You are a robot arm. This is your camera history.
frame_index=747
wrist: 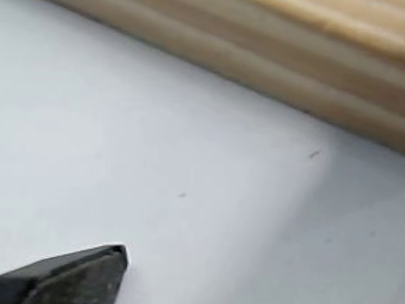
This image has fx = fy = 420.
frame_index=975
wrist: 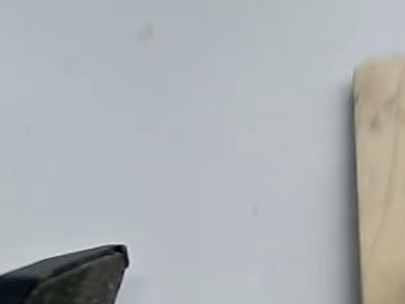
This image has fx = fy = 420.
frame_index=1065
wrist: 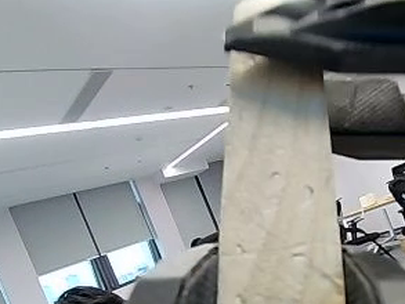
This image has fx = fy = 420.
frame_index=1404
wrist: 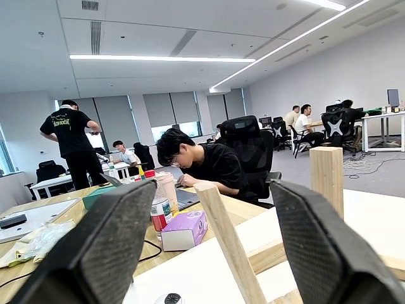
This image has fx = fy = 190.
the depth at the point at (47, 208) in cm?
88
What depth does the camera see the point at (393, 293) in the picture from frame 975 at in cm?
9
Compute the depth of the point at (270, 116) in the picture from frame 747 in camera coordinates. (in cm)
12
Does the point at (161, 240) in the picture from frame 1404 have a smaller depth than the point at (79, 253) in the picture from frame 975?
nope
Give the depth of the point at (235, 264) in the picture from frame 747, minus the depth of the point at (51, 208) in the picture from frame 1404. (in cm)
-78
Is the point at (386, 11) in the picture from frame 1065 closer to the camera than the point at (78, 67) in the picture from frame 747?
yep
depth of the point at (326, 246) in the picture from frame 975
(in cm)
10
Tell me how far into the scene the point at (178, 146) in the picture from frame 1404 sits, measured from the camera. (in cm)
105
